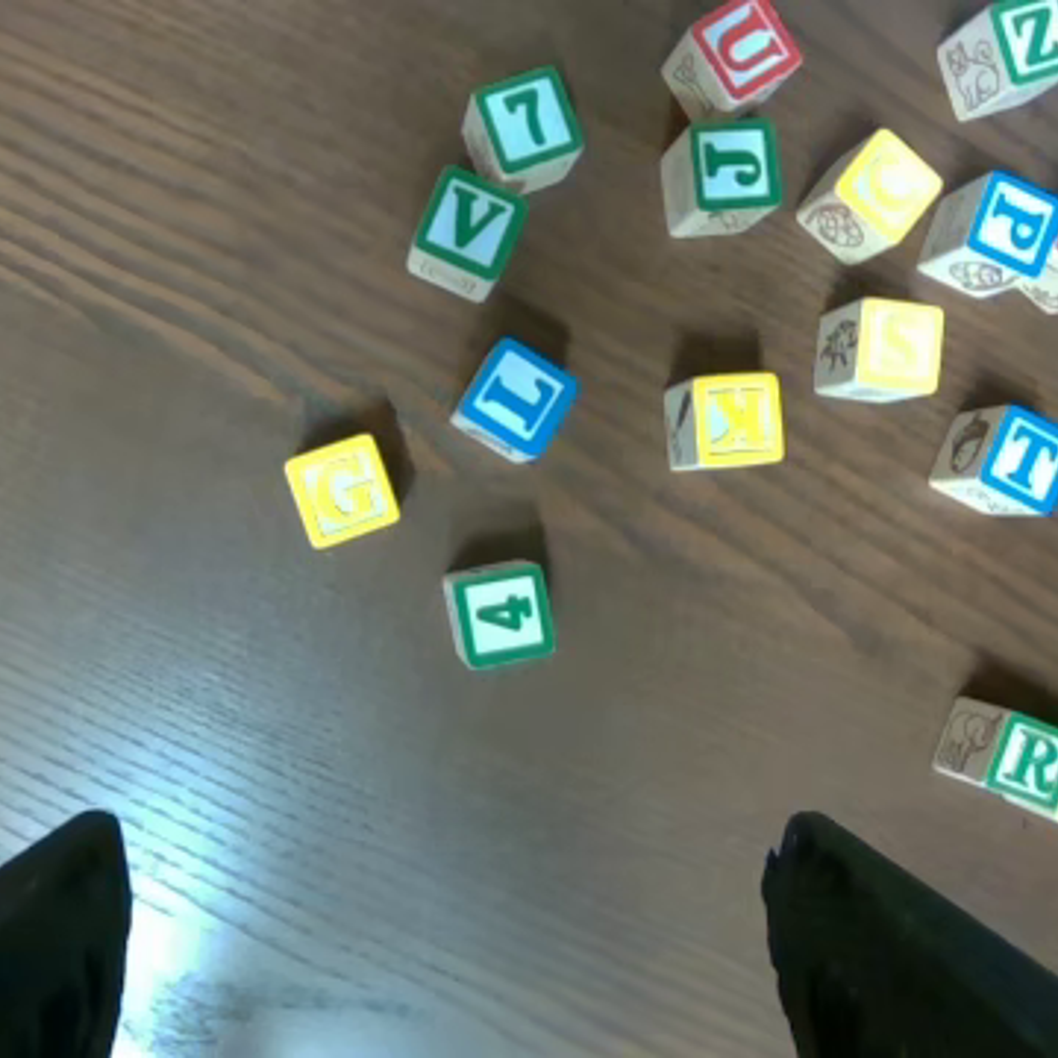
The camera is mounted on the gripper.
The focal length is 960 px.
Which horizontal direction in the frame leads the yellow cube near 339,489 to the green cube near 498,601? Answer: Right.
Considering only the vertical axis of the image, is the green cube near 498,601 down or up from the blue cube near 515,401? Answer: Down.
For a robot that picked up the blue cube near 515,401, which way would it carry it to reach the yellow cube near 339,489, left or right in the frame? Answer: Left.
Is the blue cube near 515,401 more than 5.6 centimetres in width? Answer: No.
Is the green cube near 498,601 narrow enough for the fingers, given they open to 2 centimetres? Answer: No.
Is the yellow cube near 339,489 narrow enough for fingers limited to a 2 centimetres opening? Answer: No.
